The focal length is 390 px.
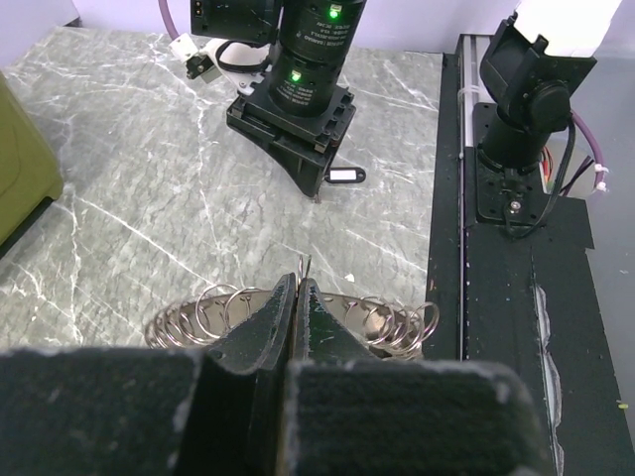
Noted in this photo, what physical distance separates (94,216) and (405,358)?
1.209ft

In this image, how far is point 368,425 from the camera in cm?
3.1

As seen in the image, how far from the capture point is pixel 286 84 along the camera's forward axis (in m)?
0.315

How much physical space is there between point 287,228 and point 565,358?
0.920ft

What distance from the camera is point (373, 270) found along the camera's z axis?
0.383 meters

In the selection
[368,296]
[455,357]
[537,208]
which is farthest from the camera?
[537,208]

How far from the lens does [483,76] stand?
15.19 inches

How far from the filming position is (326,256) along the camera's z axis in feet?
1.294

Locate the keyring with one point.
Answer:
(197, 315)

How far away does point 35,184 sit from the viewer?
1.387 ft

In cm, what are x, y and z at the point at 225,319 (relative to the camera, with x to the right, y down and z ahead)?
(-7.9, 6.9, 33.9)

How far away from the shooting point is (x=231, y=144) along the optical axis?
0.501 metres

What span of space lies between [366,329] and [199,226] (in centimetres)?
21.4

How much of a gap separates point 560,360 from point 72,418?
14.73 inches

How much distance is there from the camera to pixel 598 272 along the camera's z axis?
0.366 m

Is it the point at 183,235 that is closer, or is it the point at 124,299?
the point at 124,299

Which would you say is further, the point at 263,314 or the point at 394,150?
the point at 394,150

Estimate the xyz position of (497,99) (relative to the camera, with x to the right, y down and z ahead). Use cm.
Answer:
(17.6, -13.7, 37.4)
